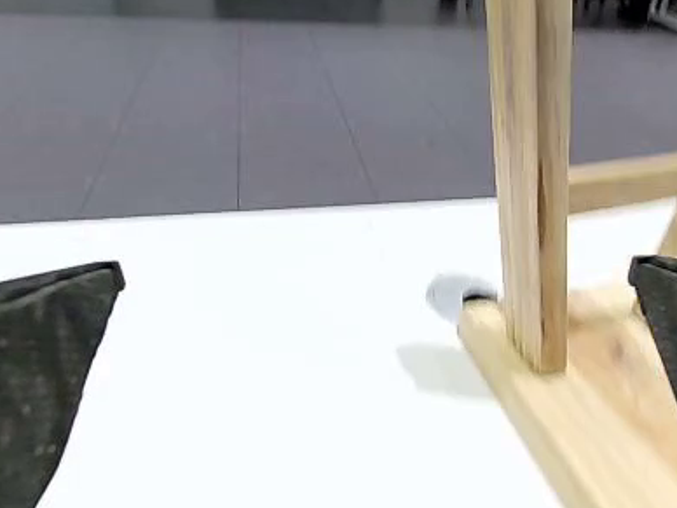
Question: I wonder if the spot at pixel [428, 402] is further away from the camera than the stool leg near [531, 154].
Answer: Yes.

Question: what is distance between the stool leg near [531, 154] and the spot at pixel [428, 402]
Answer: 156 mm.

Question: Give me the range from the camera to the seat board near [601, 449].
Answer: 248 mm.

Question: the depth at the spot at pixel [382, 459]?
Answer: 276 mm.

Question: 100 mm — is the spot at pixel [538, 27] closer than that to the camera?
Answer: No.

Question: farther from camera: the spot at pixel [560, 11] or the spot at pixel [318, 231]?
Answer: The spot at pixel [318, 231].

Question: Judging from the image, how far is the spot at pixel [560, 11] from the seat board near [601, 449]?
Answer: 205 mm.

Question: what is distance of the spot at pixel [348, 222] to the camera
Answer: 465 mm.

